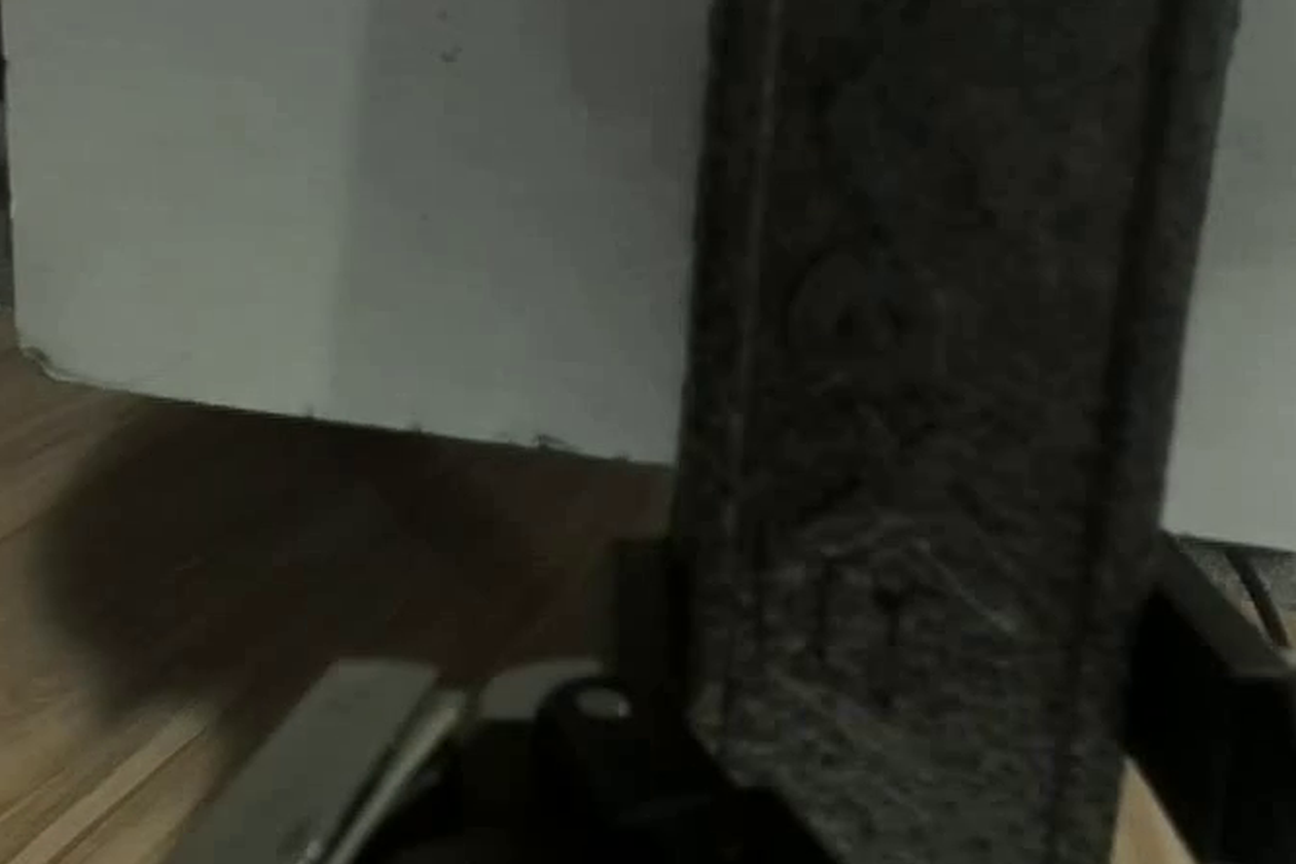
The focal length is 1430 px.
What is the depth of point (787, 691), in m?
0.155
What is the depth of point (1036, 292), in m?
0.143
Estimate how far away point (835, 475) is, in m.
0.150
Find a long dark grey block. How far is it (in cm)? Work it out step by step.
Location: (964, 205)
Endpoints: (690, 327), (1180, 370)
Size in pixels = sqrt((1180 - 690)^2 + (370 - 327)^2) = 492 px
Physical size: about 5.0 cm
Distance = focal length * physical size / size in pixels = 1430 * 5.0 / 492 = 14.5 cm
